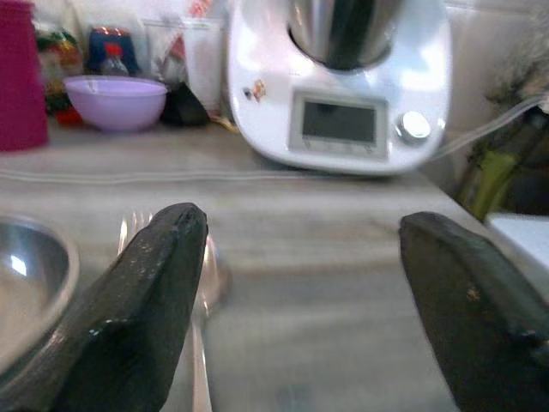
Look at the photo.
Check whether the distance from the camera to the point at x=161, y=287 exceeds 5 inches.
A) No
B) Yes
A
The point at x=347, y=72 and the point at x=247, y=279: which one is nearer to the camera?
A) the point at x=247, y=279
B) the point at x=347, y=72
A
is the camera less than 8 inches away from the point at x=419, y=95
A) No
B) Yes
A
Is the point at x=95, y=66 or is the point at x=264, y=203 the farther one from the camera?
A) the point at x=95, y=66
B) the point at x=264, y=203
A
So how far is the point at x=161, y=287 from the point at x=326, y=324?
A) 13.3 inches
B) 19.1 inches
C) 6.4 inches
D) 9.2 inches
C
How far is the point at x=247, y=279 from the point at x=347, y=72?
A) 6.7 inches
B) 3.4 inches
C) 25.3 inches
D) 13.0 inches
D
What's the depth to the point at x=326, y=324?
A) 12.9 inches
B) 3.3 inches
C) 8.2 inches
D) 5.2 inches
C
